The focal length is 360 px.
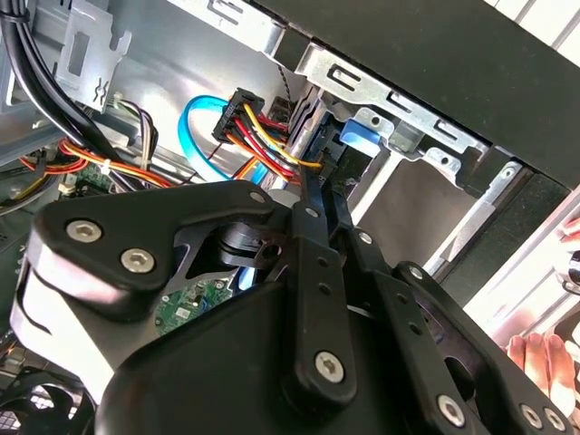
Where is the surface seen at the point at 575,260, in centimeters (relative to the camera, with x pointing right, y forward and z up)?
(28.1, 34.8, -4.4)

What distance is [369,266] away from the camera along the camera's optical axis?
108mm

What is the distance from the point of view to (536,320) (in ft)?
1.33

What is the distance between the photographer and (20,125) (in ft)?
0.72

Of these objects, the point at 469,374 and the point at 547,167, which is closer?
the point at 469,374

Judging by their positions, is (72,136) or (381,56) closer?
(381,56)

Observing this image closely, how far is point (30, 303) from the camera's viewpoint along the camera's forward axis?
0.237ft

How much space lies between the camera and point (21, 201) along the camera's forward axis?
1.003 feet

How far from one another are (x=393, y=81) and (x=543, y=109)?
0.06 meters

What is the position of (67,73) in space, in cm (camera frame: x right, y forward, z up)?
(-14.4, 23.1, 9.2)

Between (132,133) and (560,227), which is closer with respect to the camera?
(132,133)

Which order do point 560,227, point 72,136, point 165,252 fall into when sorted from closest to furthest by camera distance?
point 165,252
point 72,136
point 560,227

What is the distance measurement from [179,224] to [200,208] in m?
0.01

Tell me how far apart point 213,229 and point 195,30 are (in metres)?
0.23

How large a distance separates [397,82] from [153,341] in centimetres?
11.2

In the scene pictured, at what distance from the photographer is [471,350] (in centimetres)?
9.2

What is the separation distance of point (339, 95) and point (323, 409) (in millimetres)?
107

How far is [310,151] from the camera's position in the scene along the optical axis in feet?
0.54

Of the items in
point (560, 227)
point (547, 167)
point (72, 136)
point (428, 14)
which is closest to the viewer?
point (428, 14)

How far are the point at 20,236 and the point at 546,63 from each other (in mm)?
376

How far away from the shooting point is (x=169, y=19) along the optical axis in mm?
270

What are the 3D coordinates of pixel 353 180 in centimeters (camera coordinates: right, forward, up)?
(3.0, 16.4, 1.6)

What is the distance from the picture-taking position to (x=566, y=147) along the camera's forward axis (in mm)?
136
